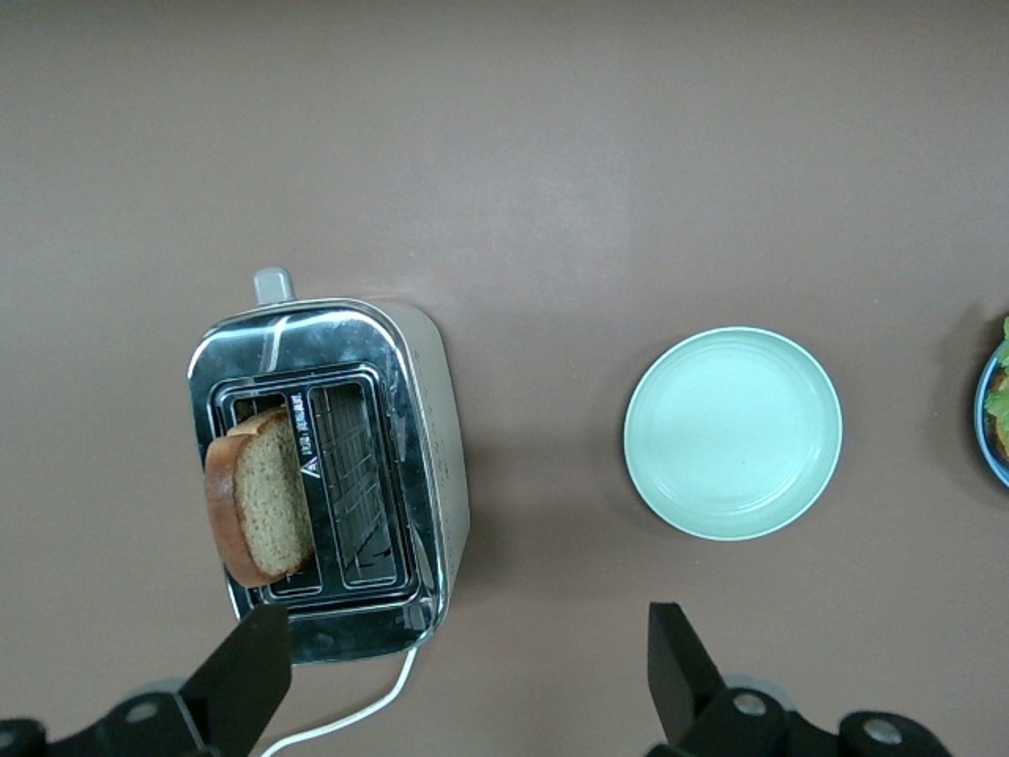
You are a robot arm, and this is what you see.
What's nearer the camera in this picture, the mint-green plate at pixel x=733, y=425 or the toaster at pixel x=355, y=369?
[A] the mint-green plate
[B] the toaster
[B] the toaster
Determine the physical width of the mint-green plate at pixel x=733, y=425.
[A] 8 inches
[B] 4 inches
[A] 8 inches
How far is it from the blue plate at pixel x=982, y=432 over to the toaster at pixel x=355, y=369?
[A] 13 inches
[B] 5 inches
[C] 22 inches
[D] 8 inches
[C] 22 inches
